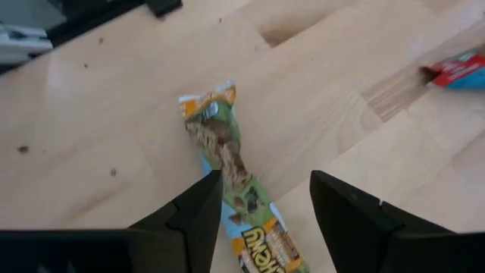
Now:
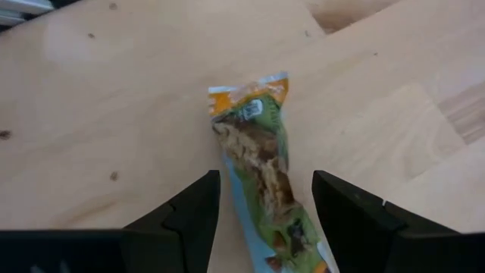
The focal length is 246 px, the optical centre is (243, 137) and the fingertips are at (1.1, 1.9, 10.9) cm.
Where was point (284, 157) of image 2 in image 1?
[236, 141]
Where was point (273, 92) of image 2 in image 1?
[226, 96]
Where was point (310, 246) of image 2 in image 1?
[263, 205]
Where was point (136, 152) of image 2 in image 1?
[129, 152]
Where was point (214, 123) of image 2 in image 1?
[187, 123]
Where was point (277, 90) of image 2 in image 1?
[228, 95]
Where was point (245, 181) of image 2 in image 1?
[211, 163]
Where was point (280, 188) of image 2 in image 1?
[234, 164]
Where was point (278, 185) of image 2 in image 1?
[232, 161]
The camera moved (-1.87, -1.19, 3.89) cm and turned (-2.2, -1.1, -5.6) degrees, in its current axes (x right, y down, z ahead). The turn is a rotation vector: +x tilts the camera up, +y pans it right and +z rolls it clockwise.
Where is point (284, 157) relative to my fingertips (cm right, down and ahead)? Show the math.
In image 1: (236, 141)
Lens distortion: small
Without the rotation = (236, 141) rotated by (2.2, 1.1, 5.6) degrees = (241, 131)
Disparity in x = 241 - 284 = -43 px
Pixels from centre = 241 - 243 = -2 px
Depth = (focal length * move right - pixels from centre * move ahead) / disparity = (246 * (-1.87) - (-2) * 3.89) / (-43) = (-460.02 - (-7.78)) / (-43) = -452.24 / (-43) = 10.5 cm
Right of the camera = (x - centre x) * depth / focal length = (284 - 243) * 10.5 / 246 = 1.8 cm
Down from the camera = (y - centre y) * depth / focal length = (157 - 137) * 10.5 / 246 = 0.9 cm
Offset = (right, down, depth) - fingertips = (1.8, 0.9, 10.5) - (1.1, 1.9, 10.9) = (0.7, -1.0, -0.4) cm
Between the fingers? maybe
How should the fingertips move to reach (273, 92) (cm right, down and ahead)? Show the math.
In image 1: (226, 96)
Lens distortion: small
Without the rotation = (226, 96) rotated by (2.2, 1.1, 5.6) degrees = (235, 85)
Disparity in x = 235 - 273 = -38 px
Pixels from centre = 235 - 243 = -8 px
Depth = (focal length * move right - pixels from centre * move ahead) / disparity = (246 * (-1.87) - (-8) * 3.89) / (-38) = (-460.02 - (-31.12)) / (-38) = -428.9 / (-38) = 11.3 cm
Right of the camera = (x - centre x) * depth / focal length = (273 - 243) * 11.3 / 246 = 1.4 cm
Down from the camera = (y - centre y) * depth / focal length = (92 - 137) * 11.3 / 246 = -2.1 cm
Offset = (right, down, depth) - fingertips = (1.4, -2.1, 11.3) - (1.1, 1.9, 10.9) = (0.3, -4.0, 0.4) cm
Between the fingers? no
